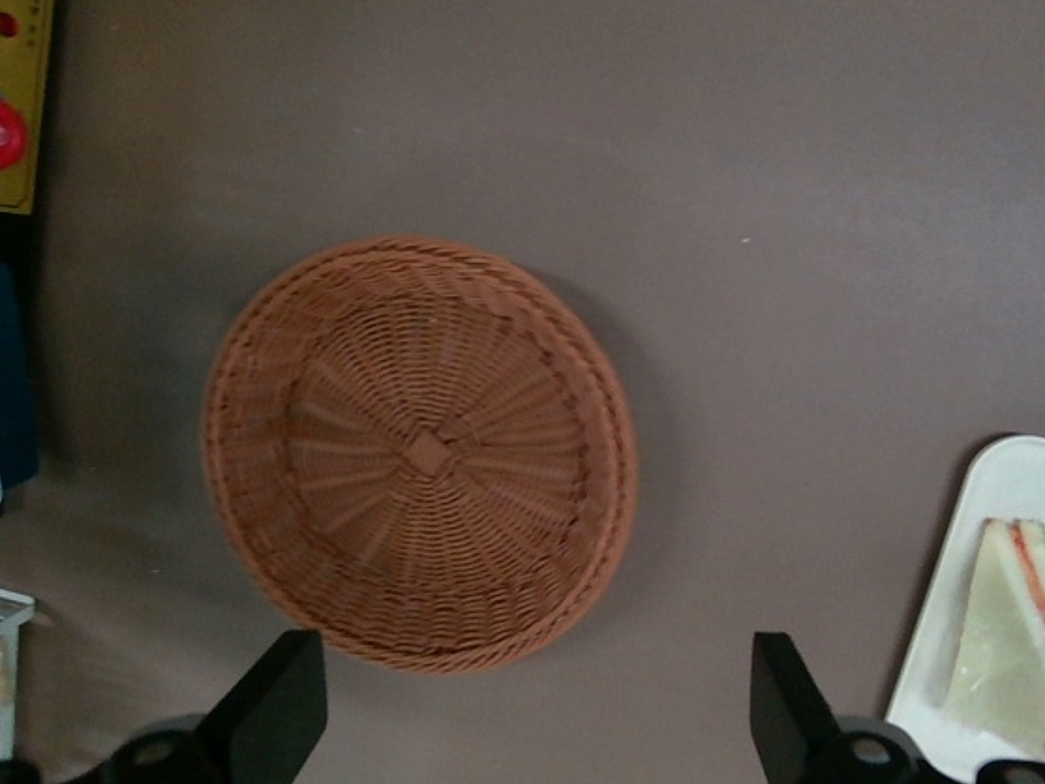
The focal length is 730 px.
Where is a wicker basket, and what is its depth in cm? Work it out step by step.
Position in the image: (419, 436)
Edges: (294, 269), (549, 640)
Size in pixels = sqrt((549 - 294)^2 + (640 - 269)^2) = 450 px
Actual size ≈ 28.9 cm
Distance from the camera = focal length * actual size / size in pixels = 730 * 28.9 / 450 = 46.9 cm
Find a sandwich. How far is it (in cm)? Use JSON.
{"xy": [1029, 679], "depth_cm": 50.4}
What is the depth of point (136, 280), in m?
0.524
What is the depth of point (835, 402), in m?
0.484
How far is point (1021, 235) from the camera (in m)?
0.450
